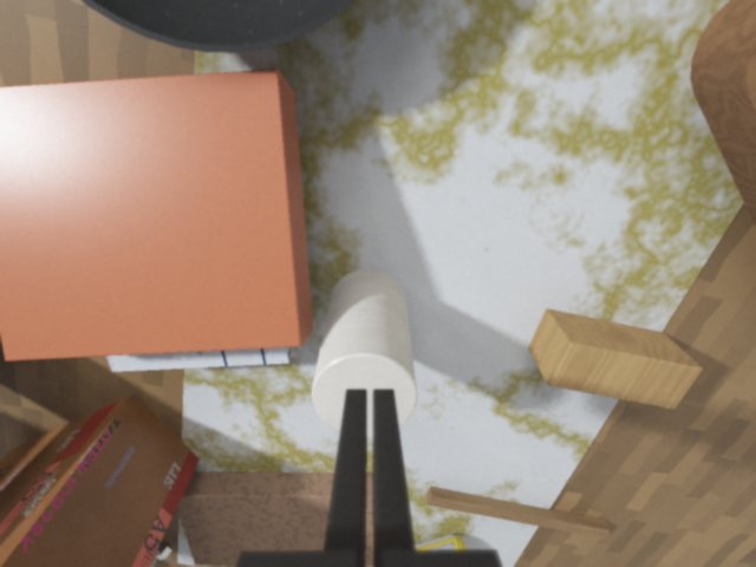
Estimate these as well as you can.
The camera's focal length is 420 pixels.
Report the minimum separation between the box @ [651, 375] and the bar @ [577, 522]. ~12.1 cm.
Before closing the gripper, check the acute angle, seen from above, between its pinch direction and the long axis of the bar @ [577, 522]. ~15 deg.
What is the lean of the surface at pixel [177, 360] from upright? ~90 deg.
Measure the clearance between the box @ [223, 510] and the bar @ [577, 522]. ~3.5 cm.
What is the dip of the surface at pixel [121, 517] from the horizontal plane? ~90 deg.
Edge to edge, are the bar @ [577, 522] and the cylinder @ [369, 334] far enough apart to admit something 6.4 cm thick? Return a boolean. True
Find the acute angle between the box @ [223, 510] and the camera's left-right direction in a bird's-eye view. ~0 deg.
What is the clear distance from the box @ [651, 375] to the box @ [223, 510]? ~13.0 cm.
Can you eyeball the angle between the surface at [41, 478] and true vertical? ~0 deg.
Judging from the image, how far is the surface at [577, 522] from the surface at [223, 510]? ~23.6 cm.
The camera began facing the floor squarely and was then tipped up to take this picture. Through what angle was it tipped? ~26 deg.
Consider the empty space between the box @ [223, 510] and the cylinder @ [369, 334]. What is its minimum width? ~10.8 cm.
